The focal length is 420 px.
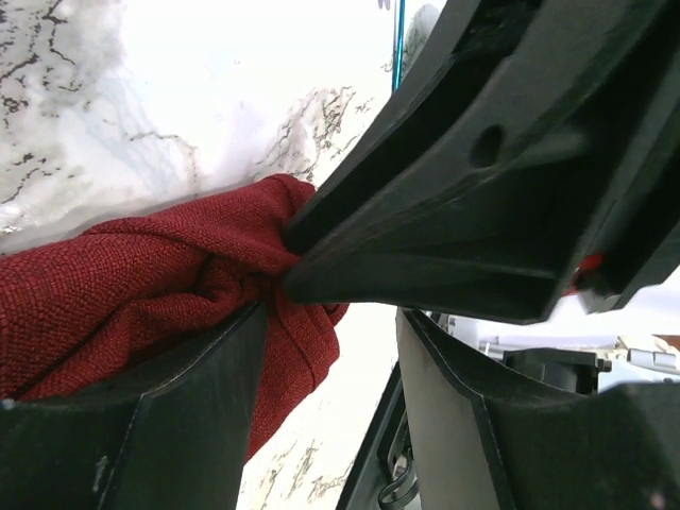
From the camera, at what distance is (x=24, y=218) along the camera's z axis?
3.52 inches

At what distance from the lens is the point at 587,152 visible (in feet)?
0.262

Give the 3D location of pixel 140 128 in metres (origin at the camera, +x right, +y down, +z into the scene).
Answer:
(-0.055, -0.036, 0.112)

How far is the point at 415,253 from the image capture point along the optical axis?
116 millimetres

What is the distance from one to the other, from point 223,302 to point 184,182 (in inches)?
1.55

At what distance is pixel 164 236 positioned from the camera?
0.102 metres

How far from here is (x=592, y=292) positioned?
11.4 cm

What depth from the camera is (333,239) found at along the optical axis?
0.391 ft

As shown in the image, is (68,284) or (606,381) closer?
(68,284)

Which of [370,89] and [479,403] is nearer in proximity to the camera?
[479,403]

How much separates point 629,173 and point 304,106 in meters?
0.137

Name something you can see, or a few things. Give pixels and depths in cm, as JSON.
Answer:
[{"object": "napkin", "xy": [129, 276], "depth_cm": 9.5}]

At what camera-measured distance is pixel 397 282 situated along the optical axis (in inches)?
5.03

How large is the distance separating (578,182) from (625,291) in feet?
0.127

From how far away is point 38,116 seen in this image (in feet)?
0.295

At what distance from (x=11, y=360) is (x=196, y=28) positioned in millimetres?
104

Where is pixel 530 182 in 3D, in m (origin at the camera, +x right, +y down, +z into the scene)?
(0.044, -0.018, 0.097)

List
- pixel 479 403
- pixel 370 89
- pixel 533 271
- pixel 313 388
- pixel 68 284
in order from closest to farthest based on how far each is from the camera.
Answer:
pixel 479 403
pixel 68 284
pixel 533 271
pixel 313 388
pixel 370 89
